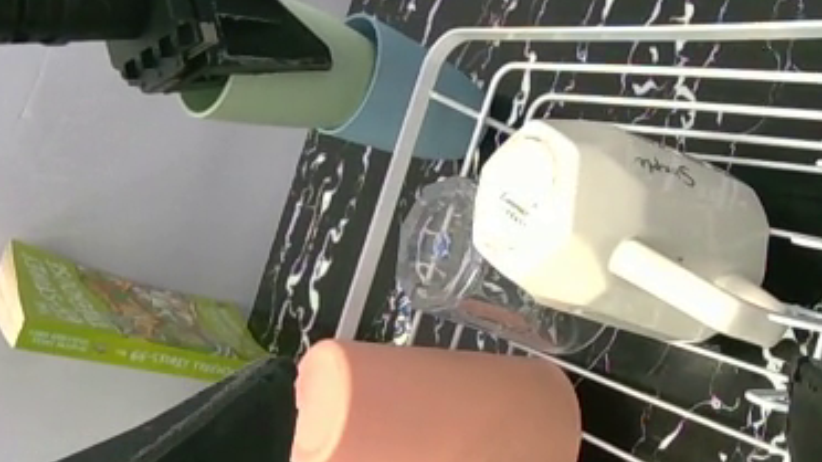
In the camera view, is neither 'the gripper is right of the blue cup at (443, 138)' nor 'the blue cup at (443, 138) is left of the gripper' false?
a. yes b. no

a

In a left-right flipped copy of this image, is the gripper to the right or left of the blue cup at (443, 138)?
a. left b. right

a

Which would a tape measure from the camera show a bigger reading for, the pink cup at (434, 425) or the blue cup at (443, 138)?
a. the blue cup b. the pink cup

a

